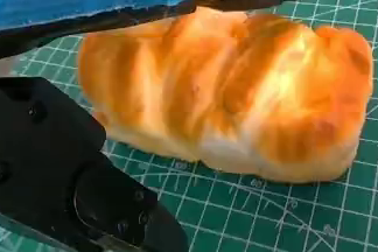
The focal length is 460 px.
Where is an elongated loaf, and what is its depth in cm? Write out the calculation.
Location: (230, 92)
Opposite edges: (77, 60), (365, 115)
Apparent span = sqrt((365 - 77)**2 + (115 - 60)**2) = 293 px
Actual span ~ 10.7 cm
Depth = focal length * actual span / apparent span = 460 * 10.7 / 293 = 16.8 cm
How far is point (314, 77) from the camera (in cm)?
15.8
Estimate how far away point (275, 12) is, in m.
0.223
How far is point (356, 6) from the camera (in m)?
0.215
